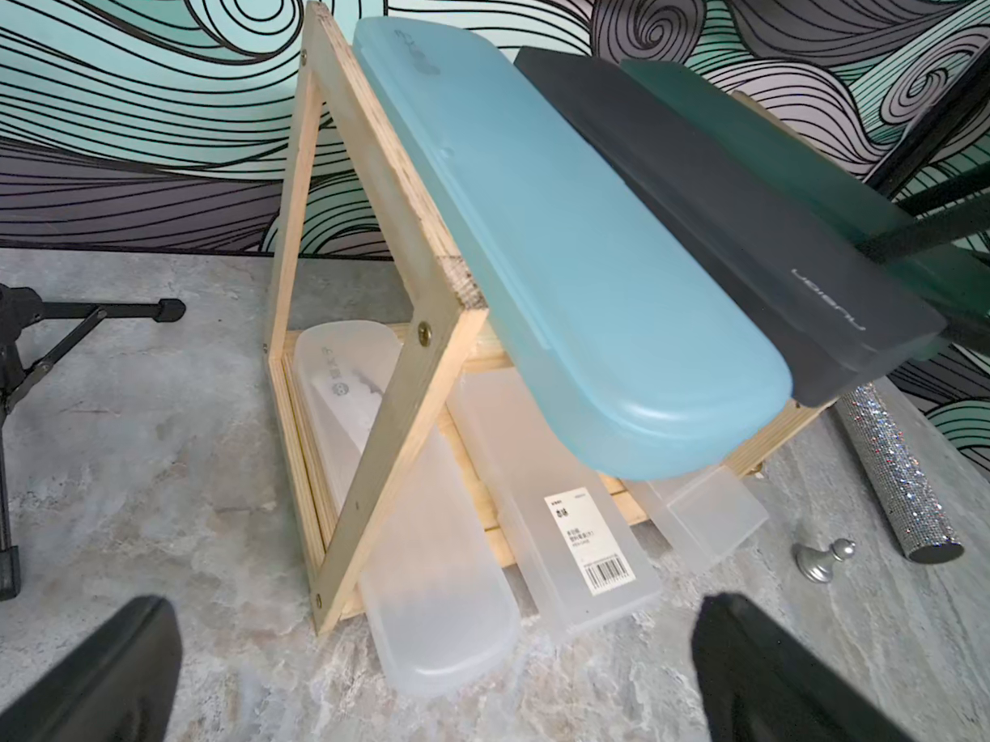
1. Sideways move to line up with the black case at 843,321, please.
right by 5.6 inches
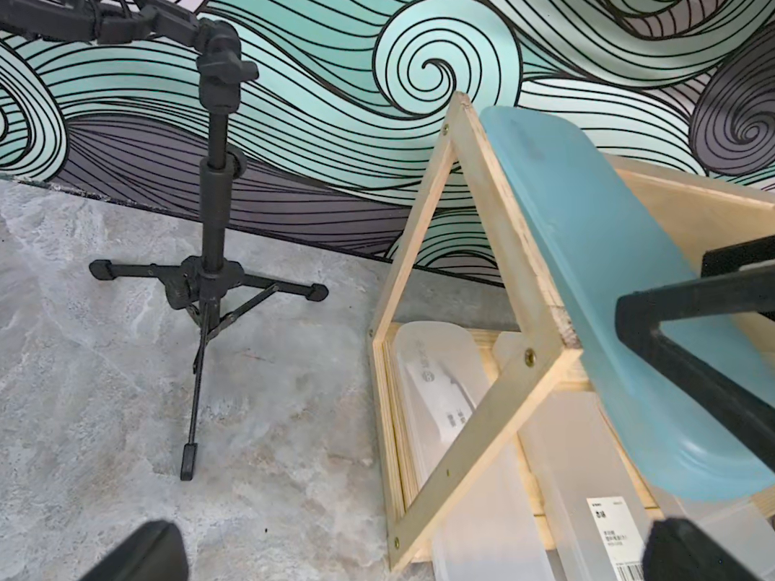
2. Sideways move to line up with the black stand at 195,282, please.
left by 6.0 inches
